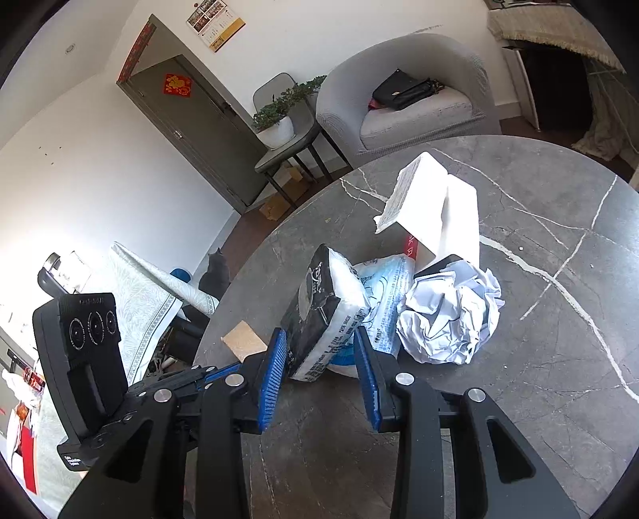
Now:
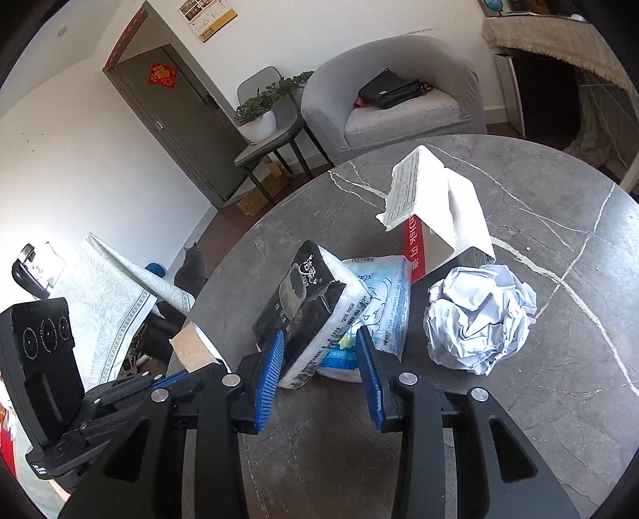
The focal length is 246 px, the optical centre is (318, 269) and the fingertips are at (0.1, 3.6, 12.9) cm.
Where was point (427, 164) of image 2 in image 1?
[424, 172]
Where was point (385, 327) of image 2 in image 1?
[378, 325]
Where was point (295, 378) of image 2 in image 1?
[306, 374]
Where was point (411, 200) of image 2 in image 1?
[399, 207]
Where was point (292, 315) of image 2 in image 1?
[304, 318]
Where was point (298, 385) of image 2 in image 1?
[311, 379]
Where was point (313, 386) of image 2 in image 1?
[321, 380]
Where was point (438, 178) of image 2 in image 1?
[436, 185]
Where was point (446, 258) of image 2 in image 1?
[427, 264]
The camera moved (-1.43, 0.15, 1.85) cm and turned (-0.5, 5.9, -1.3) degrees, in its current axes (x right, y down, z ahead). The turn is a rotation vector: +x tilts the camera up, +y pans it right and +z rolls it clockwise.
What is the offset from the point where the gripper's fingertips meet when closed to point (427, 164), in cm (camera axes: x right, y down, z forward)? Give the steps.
Match in image 1: (424, 172)
Lens distortion: too large to triangulate
Depth ≈ 12.8 cm
Right of the camera ≈ 6.5 cm
Down from the camera ≈ -6.3 cm
Offset = (right, down, depth) − fingertips = (6.5, -6.3, 12.8) − (0.1, 3.6, 12.9) = (6.4, -9.9, -0.1) cm
Between the fingers? no
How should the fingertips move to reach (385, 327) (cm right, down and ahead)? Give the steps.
Match in image 1: (378, 325)
Lens distortion: small
Corrected for the turn = (378, 325) rotated by (0.5, -5.9, 1.3) degrees = (350, 323)
Shift in x = 350 − 385 = -35 px
Pixels from centre = 350 − 318 = 32 px
Depth = (focal length × move right − pixels from centre × move ahead) / shift = (246 × (-1.43) − 32 × 1.85) / (-35) = (-351.78 − 59.2) / (-35) = -410.98 / (-35) = 11.7 cm
Right of the camera ≈ 3.3 cm
Down from the camera ≈ 2.9 cm
Offset = (right, down, depth) − fingertips = (3.3, 2.9, 11.7) − (0.1, 3.6, 12.9) = (3.2, -0.7, -1.2) cm
Between the fingers? maybe
